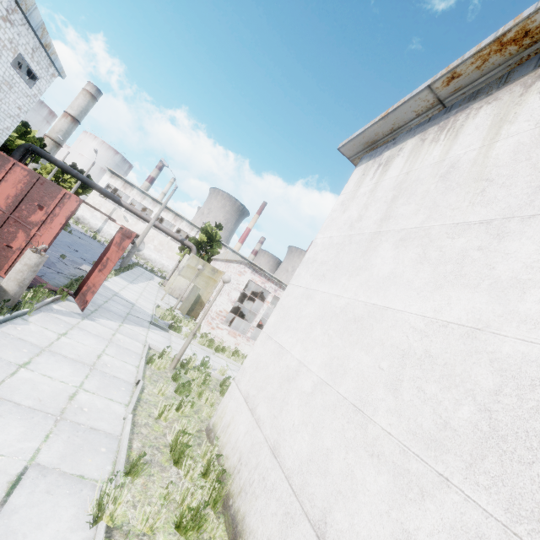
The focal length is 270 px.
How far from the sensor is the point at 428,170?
4.69 m

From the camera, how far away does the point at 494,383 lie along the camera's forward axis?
2.33 meters

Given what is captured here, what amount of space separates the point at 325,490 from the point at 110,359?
6122 millimetres

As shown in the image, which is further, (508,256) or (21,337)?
(21,337)

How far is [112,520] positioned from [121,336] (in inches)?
262

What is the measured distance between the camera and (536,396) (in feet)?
6.82

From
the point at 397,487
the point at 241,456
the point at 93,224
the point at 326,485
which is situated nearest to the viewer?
the point at 397,487

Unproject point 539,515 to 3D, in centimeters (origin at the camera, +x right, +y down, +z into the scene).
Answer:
(176, 160, 177)

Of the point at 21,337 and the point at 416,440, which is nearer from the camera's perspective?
the point at 416,440

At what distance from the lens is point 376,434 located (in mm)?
2932

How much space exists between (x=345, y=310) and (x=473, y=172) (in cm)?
270

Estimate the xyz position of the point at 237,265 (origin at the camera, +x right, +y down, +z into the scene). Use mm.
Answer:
(-2134, -305, 17734)

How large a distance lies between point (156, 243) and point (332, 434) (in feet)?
155

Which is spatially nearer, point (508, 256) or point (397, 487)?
point (397, 487)

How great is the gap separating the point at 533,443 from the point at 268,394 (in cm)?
372

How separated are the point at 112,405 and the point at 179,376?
8.71 feet

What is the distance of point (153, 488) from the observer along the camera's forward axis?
3.96 meters

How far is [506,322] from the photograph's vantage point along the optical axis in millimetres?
2502

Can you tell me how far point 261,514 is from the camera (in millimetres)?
3611

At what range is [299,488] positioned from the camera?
336 centimetres

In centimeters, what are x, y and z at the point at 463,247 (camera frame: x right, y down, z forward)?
(236, -27, 330)

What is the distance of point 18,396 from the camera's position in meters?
4.16

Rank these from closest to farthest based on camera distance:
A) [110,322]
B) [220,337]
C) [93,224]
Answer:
[110,322]
[220,337]
[93,224]
